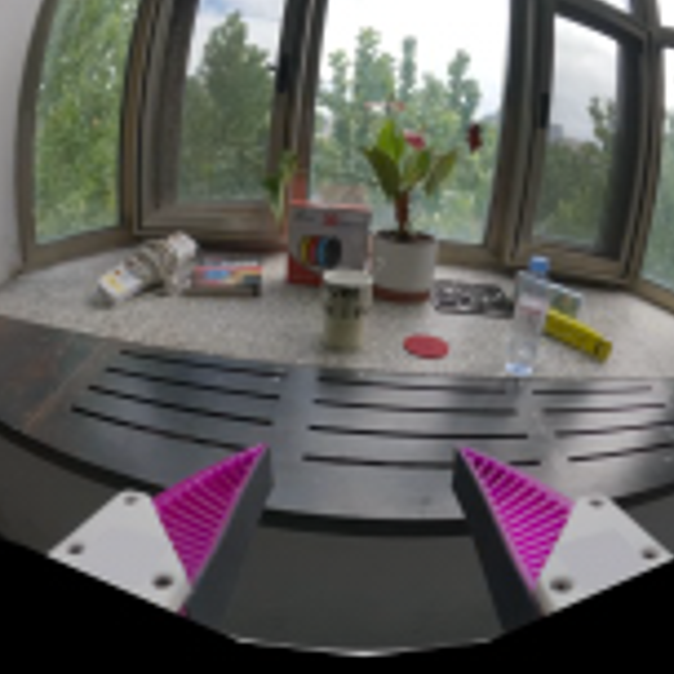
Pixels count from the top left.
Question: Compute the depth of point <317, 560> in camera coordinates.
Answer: About 36.3 cm

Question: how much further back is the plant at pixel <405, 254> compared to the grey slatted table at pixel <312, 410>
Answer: About 33.4 cm

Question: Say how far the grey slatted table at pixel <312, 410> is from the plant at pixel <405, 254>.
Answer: About 49.0 cm

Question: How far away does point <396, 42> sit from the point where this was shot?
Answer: About 97.1 cm

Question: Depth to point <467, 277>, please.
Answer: About 119.5 cm

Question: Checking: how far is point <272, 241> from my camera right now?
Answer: About 123.2 cm

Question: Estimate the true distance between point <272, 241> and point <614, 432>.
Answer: About 109.5 cm

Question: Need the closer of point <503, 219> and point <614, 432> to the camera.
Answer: Point <614, 432>

